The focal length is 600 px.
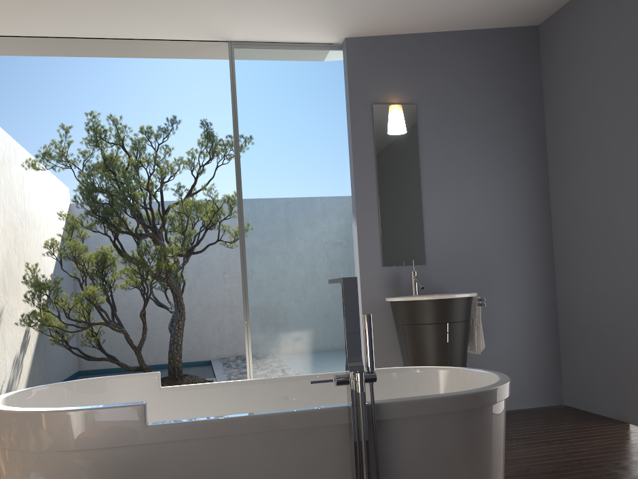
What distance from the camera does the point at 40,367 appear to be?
732 cm

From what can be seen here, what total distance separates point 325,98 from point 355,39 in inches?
19.6

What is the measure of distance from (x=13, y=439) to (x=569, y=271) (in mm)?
4161

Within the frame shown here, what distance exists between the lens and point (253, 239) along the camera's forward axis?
4.60 m

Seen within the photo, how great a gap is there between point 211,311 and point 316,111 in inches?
241

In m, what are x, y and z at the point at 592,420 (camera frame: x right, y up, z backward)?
(1.97, -1.31, -4.26)

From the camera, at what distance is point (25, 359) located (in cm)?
671

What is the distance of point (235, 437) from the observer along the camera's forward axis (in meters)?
1.99

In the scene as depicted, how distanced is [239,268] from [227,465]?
8.48m

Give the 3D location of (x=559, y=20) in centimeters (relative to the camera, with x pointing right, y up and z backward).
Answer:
(189, 171, -487)

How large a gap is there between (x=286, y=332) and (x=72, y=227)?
3.73m

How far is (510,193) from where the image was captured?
4.96 metres

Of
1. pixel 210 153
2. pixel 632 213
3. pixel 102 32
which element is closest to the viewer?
pixel 632 213

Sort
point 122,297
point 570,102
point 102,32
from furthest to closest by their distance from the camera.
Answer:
point 122,297 > point 570,102 > point 102,32

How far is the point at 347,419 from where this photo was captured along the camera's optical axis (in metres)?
2.06

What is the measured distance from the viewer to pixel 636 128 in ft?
13.3

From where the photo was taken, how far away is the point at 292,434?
203 centimetres

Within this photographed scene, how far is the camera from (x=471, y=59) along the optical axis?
5.00 meters

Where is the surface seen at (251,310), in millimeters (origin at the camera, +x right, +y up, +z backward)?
(-515, -544, -4544)

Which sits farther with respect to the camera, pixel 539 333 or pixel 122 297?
pixel 122 297

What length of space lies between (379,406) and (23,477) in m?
1.23

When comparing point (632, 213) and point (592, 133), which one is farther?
point (592, 133)

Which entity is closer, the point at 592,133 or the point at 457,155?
the point at 592,133
